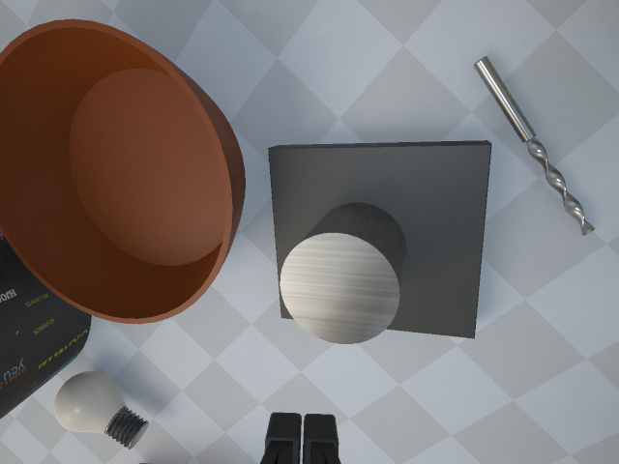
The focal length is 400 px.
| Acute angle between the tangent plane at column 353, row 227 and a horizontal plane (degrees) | 90 |
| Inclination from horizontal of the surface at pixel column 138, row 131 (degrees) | 0 |
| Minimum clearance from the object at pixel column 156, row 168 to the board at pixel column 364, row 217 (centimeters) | 1 |
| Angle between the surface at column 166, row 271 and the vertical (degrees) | 22 |
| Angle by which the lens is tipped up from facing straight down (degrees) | 24 |
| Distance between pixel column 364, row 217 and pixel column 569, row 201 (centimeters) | 7 |
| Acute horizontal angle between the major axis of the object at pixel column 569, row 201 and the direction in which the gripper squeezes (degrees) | 51 |
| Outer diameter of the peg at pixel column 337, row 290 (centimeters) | 4 |
